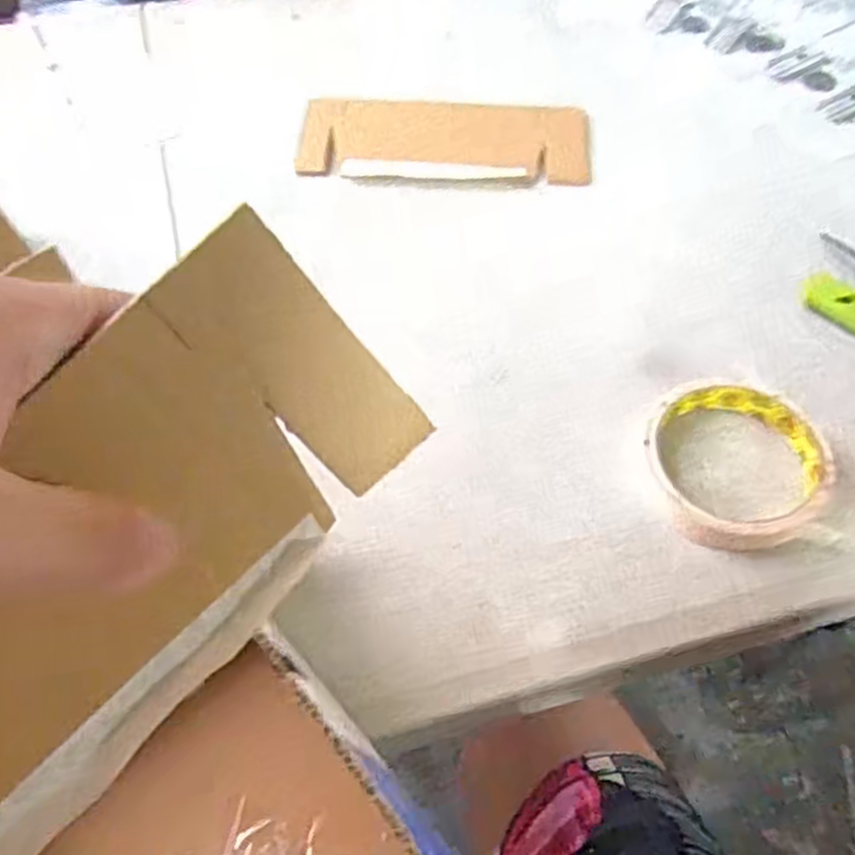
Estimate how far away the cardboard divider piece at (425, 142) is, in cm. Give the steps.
Endpoints: (300, 136), (589, 146)
True size ≈ 19.6 cm
Apparent size = √((589 - 300)² + (146 - 136)²) = 289 px
Focal length ≈ 770 px
Depth = focal length × true size / apparent size = 770 × 19.6 / 289 = 52.2 cm
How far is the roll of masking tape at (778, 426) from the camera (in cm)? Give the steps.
Endpoints: (650, 466), (836, 466)
True size ≈ 9.1 cm
Apparent size = 836 - 650 = 186 px
Depth = focal length × true size / apparent size = 770 × 9.1 / 186 = 37.7 cm
